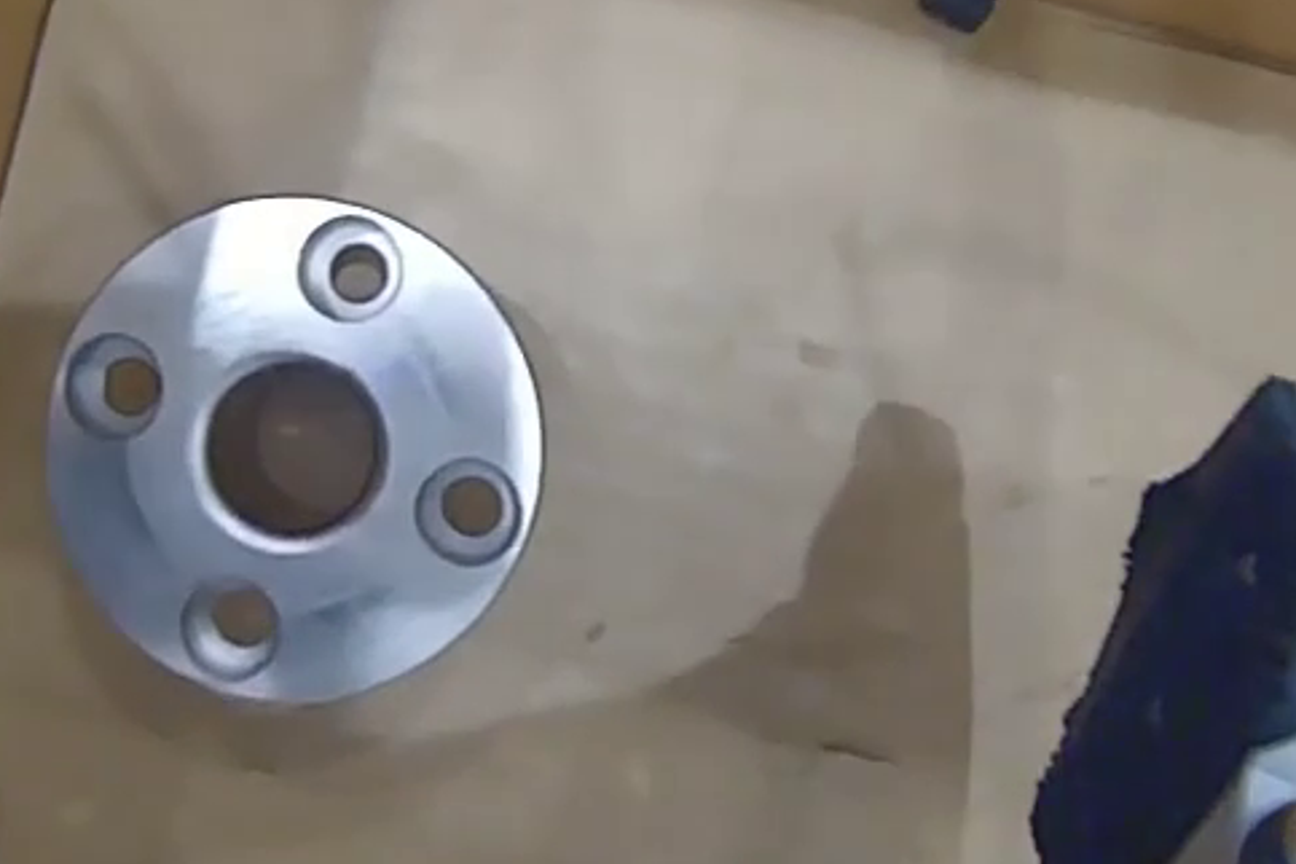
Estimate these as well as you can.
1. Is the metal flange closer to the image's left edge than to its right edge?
Yes.
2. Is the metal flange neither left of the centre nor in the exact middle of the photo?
No.
